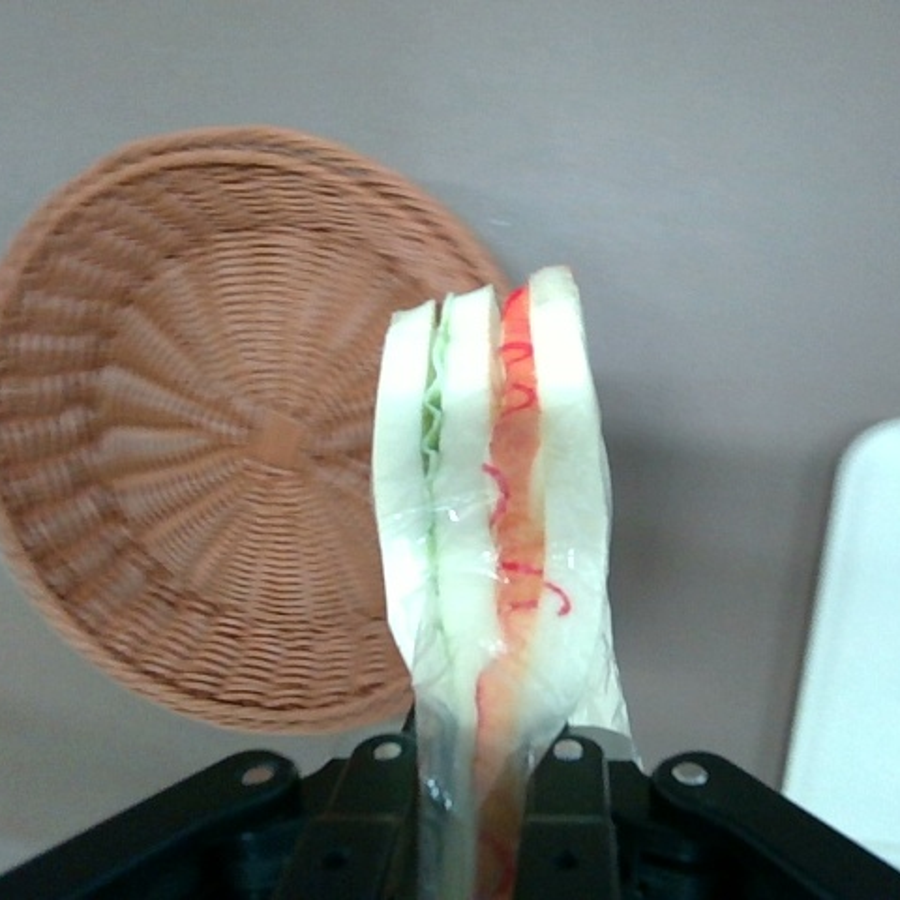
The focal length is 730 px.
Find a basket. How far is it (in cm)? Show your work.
Pixel: (175, 434)
Edge pixels: (147, 694), (281, 131)
Span in pixels = √((281 - 147)² + (694 - 131)²) = 579 px
Physical span ≈ 28.6 cm
Depth = focal length · physical span / span in pixels = 730 · 28.6 / 579 = 36.1 cm
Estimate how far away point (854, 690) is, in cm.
40.2
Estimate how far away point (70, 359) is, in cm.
37.3
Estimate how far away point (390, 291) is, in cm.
36.6
